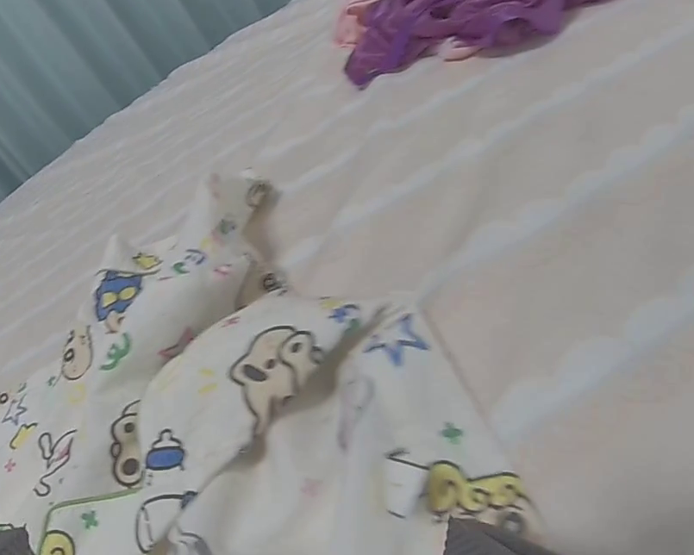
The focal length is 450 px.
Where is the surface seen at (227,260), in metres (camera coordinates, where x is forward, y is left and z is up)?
(0.218, 0.059, 0.009)

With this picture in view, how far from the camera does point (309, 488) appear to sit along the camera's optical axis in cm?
14.9

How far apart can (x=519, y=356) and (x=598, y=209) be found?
0.09 metres

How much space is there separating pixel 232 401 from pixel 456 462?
0.09 m

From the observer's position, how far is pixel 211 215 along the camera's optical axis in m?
0.23

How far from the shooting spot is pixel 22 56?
1128 mm

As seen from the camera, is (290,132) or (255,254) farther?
(290,132)

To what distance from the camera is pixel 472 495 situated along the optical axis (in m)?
0.13

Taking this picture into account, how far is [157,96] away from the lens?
937mm

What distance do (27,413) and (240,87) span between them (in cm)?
53.0

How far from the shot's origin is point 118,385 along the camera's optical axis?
0.610 feet

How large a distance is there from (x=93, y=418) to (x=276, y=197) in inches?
7.98

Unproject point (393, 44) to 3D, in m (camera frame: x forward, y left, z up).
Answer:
(0.403, -0.051, 0.216)

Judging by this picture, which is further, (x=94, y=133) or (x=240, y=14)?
(x=240, y=14)

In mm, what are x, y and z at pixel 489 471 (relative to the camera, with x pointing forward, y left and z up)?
(135, -47, -59)

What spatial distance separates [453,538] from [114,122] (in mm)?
1153

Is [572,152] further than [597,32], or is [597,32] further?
[597,32]

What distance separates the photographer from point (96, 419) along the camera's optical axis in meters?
0.17

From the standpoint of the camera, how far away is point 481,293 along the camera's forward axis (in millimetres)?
192

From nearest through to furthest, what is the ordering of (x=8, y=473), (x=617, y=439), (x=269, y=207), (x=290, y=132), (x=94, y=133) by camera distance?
(x=617, y=439)
(x=8, y=473)
(x=269, y=207)
(x=290, y=132)
(x=94, y=133)

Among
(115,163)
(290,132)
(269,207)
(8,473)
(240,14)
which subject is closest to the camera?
(8,473)

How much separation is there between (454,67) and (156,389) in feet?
1.12

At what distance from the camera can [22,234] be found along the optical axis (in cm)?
63.4
